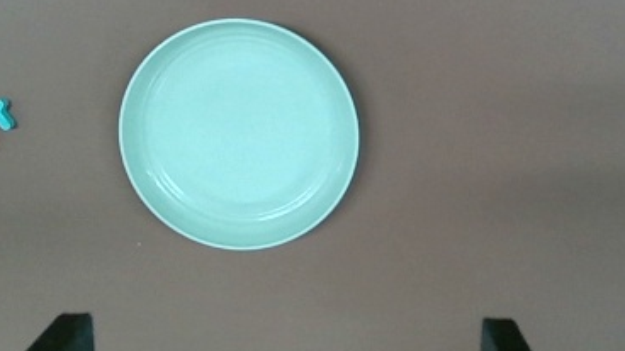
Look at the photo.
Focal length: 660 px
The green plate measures 8 inches across.
